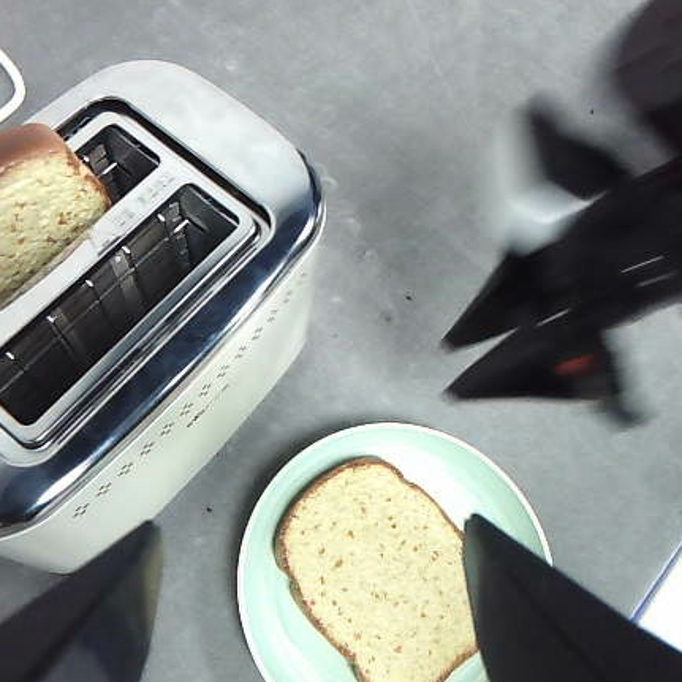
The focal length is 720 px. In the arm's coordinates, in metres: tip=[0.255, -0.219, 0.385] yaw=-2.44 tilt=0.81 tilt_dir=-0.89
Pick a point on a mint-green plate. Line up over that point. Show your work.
Mint-green plate: at (304, 668)
Going straight down, the gripper lands at: (303, 662)
Gap right in the image ≈ 0.000 m
Gap up in the image ≈ -0.003 m
Image right, in the arm's axes = (cos(yaw), sin(yaw)) = (cos(-2.44), sin(-2.44)) = (-0.764, -0.645)
Image up, in the arm's axes = (-sin(yaw), cos(yaw)) = (0.645, -0.764)
Move = gap right × image right + gap up × image up = 0.000 × (-0.764, -0.645) + (-0.003) × (0.645, -0.764) = (-0.002, 0.002) m
Target = tip + move = (0.255, -0.219) + (-0.002, 0.002) = (0.253, -0.217) m
Distance to move = √((-0.002)² + 0.002²) = 0.003 m
Lined up before the move (within 0.02 m)? 0.003 < 0.02, so yes
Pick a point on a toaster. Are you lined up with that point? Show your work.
Toaster: at (29, 442)
Going straight down, the gripper lands at: (303, 662)
Gap right in the image ≈ -0.119 m
Gap up in the image ≈ 0.079 m
Image right, in the arm's axes = (cos(yaw), sin(yaw)) = (cos(-2.44), sin(-2.44)) = (-0.764, -0.645)
Image up, in the arm's axes = (-sin(yaw), cos(yaw)) = (0.645, -0.764)
Move = gap right × image right + gap up × image up = -0.119 × (-0.764, -0.645) + 0.079 × (0.645, -0.764) = (0.142, 0.016) m
Target = tip + move = (0.255, -0.219) + (0.142, 0.016) = (0.397, -0.203) m
Distance to move = √(0.142² + 0.016²) = 0.143 m
Lined up (within 0.02 m)? 0.143 ≥ 0.02, so no
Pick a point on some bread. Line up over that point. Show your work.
Bread: at (371, 554)
Going straight down, the gripper lands at: (303, 662)
Gap right in the image ≈ 0.040 m
Gap up in the image ≈ 0.059 m
Image right, in the arm's axes = (cos(yaw), sin(yaw)) = (cos(-2.44), sin(-2.44)) = (-0.764, -0.645)
Image up, in the arm's axes = (-sin(yaw), cos(yaw)) = (0.645, -0.764)
Move = gap right × image right + gap up × image up = 0.040 × (-0.764, -0.645) + 0.059 × (0.645, -0.764) = (0.007, -0.071) m
Target = tip + move = (0.255, -0.219) + (0.007, -0.071) = (0.262, -0.290) m
Distance to move = √(0.007² + (-0.071)²) = 0.071 m
Lined up before the move (within 0.02 m)? 0.071 ≥ 0.02, so no
